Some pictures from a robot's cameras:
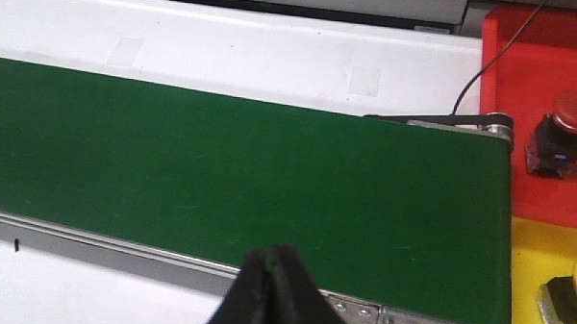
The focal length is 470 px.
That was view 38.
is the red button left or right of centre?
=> right
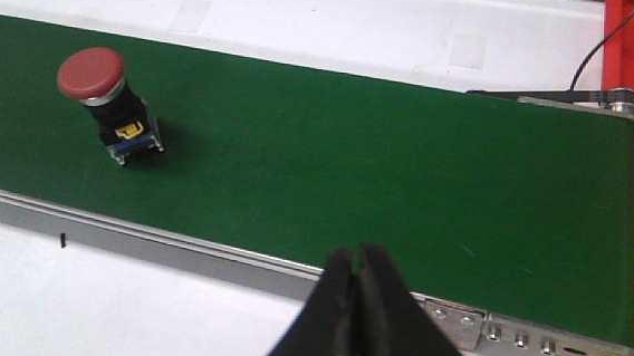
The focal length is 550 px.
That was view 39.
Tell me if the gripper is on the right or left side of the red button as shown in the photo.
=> right
